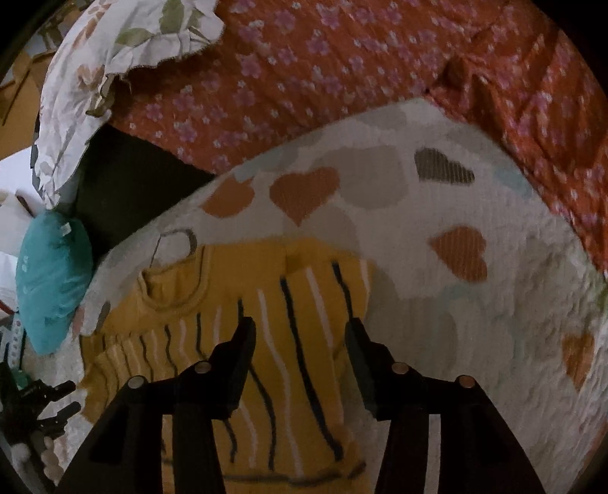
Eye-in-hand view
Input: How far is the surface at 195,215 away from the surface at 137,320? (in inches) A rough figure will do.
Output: 7 inches
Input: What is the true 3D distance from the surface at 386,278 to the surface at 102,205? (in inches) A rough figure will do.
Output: 21 inches
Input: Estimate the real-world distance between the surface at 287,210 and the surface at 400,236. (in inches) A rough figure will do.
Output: 5 inches
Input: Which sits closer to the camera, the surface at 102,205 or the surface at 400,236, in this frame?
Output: the surface at 400,236
